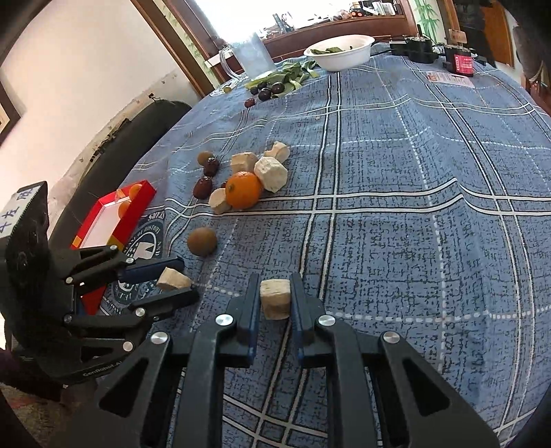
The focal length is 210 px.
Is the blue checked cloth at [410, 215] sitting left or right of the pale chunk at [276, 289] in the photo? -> right
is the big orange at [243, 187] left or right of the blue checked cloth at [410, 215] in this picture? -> left
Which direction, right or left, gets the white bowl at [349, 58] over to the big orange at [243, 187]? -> left
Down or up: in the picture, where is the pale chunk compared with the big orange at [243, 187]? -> down
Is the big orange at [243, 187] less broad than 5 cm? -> yep
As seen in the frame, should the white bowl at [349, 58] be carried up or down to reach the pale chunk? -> down
